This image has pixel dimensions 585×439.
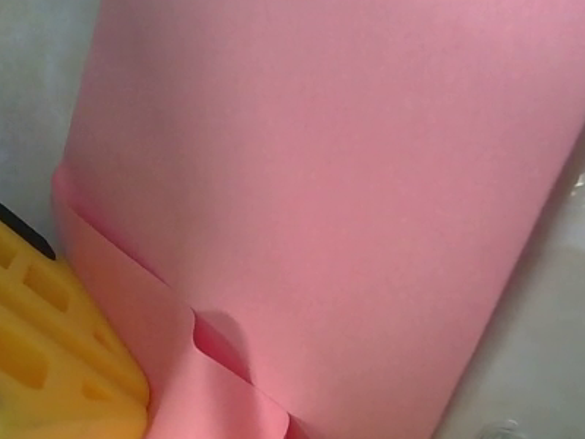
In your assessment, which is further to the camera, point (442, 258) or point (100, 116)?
point (100, 116)

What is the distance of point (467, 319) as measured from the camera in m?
0.076

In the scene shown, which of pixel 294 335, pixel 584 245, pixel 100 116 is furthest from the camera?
pixel 100 116

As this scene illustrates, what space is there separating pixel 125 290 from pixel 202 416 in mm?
30

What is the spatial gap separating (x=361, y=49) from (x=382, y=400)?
5.1 centimetres

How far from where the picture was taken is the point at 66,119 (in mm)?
125

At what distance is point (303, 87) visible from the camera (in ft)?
0.296

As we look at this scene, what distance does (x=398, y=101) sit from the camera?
0.266ft

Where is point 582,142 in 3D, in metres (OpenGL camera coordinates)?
(0.034, 0.009, -0.069)

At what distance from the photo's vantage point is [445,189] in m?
0.077

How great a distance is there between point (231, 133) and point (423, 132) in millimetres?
34

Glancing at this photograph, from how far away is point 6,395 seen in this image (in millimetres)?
72

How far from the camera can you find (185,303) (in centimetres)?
10.5

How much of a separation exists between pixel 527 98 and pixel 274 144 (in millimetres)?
39

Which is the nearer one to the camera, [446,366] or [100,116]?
[446,366]

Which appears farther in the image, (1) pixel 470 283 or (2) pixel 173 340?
(2) pixel 173 340

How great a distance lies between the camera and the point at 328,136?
88 millimetres

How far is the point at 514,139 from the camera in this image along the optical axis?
72 millimetres

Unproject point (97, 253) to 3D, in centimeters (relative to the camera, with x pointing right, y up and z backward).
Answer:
(-4.1, -0.7, -11.9)

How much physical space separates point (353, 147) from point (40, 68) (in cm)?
8.2

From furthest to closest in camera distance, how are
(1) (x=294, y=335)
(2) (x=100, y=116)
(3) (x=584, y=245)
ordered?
1. (2) (x=100, y=116)
2. (1) (x=294, y=335)
3. (3) (x=584, y=245)

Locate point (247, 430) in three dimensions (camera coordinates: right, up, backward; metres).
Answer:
(-0.008, -0.036, -0.095)
